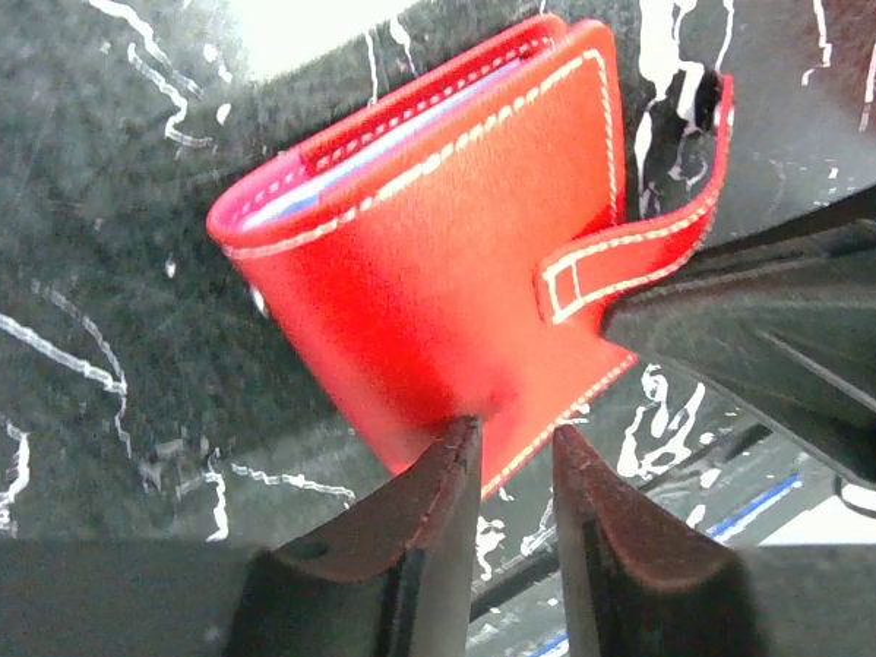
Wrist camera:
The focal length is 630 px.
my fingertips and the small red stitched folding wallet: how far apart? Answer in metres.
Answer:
Distance from the claw tips to the small red stitched folding wallet is estimated at 0.053 meters.
